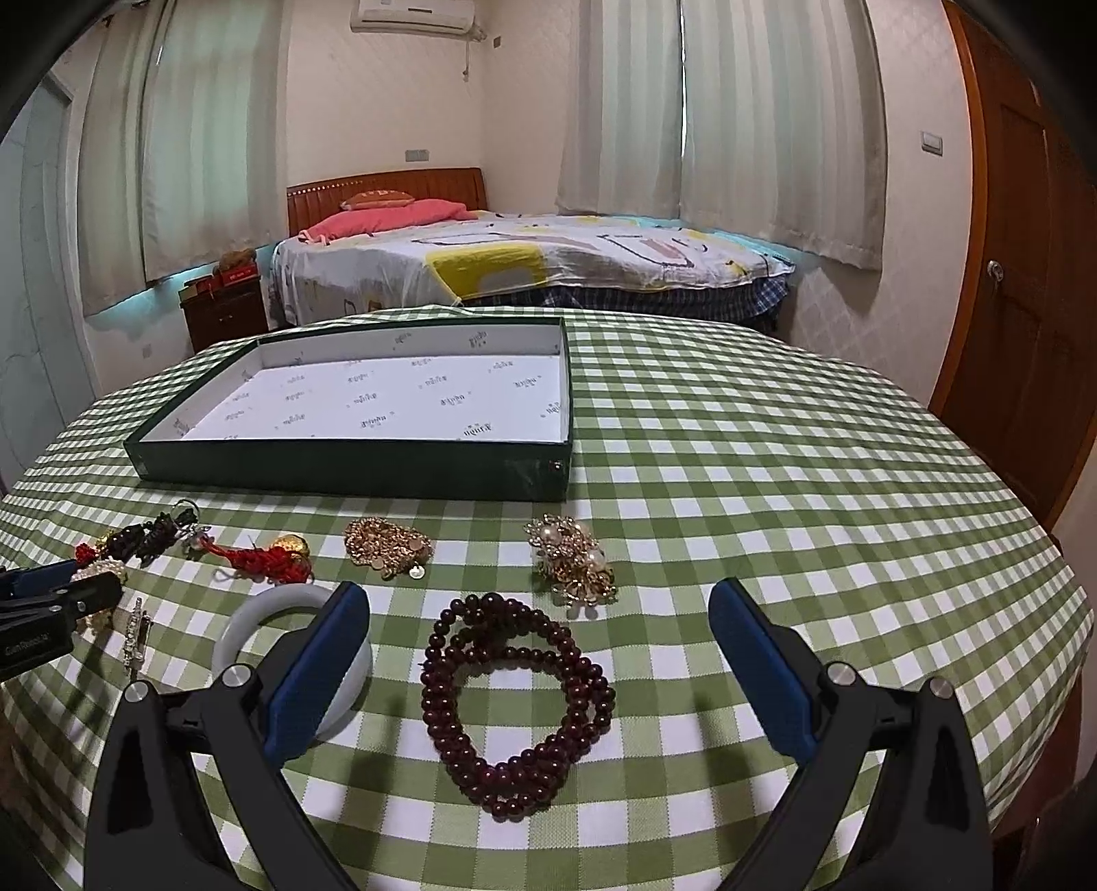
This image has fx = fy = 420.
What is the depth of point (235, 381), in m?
0.341
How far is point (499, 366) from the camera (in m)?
0.353
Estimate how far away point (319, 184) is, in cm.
182.3
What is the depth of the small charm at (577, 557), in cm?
16.8
